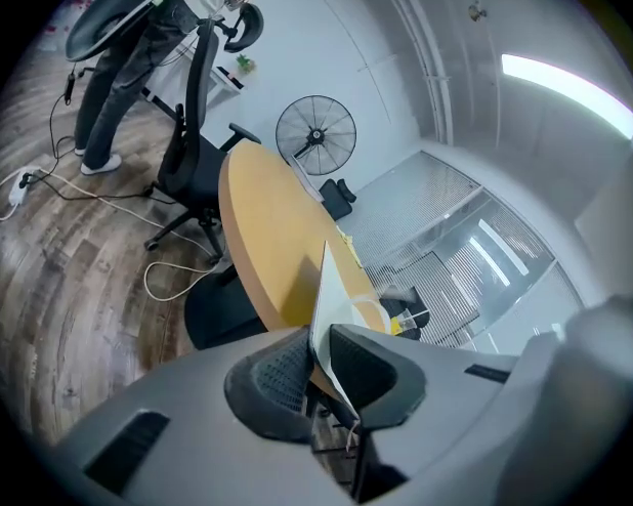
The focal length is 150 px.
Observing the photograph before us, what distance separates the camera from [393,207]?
169.4 cm

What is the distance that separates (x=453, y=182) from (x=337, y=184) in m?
1.45

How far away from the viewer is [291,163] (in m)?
0.74

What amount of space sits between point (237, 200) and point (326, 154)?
1559mm

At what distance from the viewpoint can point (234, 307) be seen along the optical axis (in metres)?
0.78

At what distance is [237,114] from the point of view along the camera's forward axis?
1.24 meters

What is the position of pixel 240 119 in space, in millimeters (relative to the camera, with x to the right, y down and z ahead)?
(-864, -1491, 1292)

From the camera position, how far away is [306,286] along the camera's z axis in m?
0.21

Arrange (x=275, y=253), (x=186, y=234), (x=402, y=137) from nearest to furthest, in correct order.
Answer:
1. (x=275, y=253)
2. (x=186, y=234)
3. (x=402, y=137)

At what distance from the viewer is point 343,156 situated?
137.9 cm

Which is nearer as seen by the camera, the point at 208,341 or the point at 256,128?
the point at 208,341

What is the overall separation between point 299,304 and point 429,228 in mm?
1711

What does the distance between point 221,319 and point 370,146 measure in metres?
2.47

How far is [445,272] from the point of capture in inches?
45.43

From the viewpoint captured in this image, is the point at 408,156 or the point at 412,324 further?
the point at 408,156

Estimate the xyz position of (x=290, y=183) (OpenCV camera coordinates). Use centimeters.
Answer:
(-9.0, -23.7, 49.7)

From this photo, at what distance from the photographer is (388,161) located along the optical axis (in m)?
1.99
